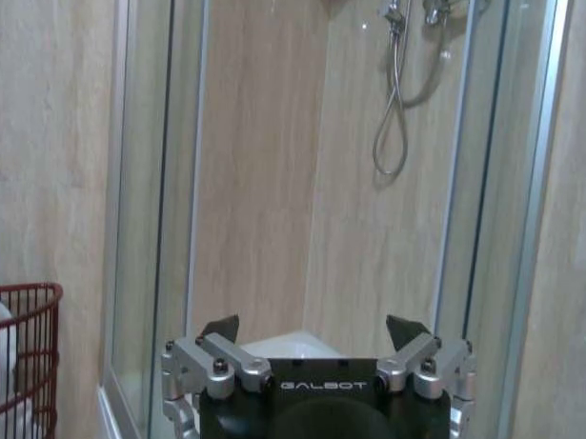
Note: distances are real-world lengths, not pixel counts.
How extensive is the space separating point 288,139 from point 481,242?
911mm

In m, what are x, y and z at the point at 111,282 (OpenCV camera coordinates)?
(-0.548, 0.142, 0.933)

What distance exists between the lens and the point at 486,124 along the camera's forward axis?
1.941ft

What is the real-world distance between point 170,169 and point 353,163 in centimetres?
84.8

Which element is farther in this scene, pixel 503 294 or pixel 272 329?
pixel 272 329

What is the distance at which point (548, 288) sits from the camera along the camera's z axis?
828 mm

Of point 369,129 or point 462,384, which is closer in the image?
point 462,384

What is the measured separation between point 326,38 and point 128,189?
1005mm

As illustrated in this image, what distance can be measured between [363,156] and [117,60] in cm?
90.6

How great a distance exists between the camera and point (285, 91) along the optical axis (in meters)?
1.327

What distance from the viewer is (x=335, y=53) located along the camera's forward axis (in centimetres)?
141.8

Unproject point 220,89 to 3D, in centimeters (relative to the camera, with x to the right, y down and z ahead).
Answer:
(-26.6, -35.9, 114.1)

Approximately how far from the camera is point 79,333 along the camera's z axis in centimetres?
92.9

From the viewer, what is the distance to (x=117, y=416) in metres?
0.842

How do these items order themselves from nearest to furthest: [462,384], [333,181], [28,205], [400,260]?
[462,384] < [28,205] < [400,260] < [333,181]

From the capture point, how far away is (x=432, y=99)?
3.600 ft

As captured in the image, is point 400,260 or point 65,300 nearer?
point 65,300

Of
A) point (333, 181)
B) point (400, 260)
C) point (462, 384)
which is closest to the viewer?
point (462, 384)

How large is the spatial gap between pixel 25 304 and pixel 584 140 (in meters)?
1.512

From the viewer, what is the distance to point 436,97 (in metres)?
1.086

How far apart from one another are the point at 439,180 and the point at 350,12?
0.713m

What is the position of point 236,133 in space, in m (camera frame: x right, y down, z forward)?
(-0.217, -0.249, 1.203)

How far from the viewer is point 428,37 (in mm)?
1119
